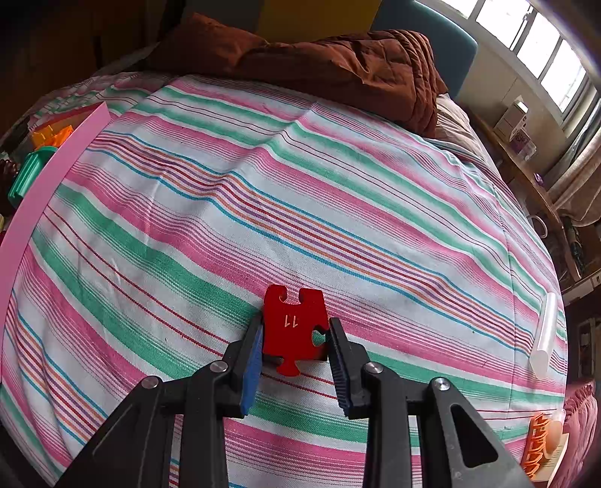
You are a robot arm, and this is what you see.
Quick one: depth of pixel column 480, row 282 (cm)? Reply in plain English.
The picture puts pixel column 480, row 282 at a depth of 17.7 centimeters.

Quick one: depth of pixel column 239, row 304 (cm)? Reply in plain English.
The picture puts pixel column 239, row 304 at a depth of 12.3 centimeters.

Quick one: depth of pixel column 379, row 273 (cm)? Reply in plain English.
The picture puts pixel column 379, row 273 at a depth of 15.4 centimeters.

Quick one: depth of pixel column 174, row 346 (cm)? Reply in plain English.
The picture puts pixel column 174, row 346 at a depth of 10.3 centimeters.

Quick one: depth of pixel column 210, row 107 (cm)? Reply in plain English.
The picture puts pixel column 210, row 107 at a depth of 20.0 centimeters.

Quick one: depth of pixel column 171, row 255 (cm)? Reply in plain English.
The picture puts pixel column 171, row 255 at a depth of 12.3 centimeters.

Does pixel column 153, row 140 fall at a range of less than 25 centimeters from the camera?
yes

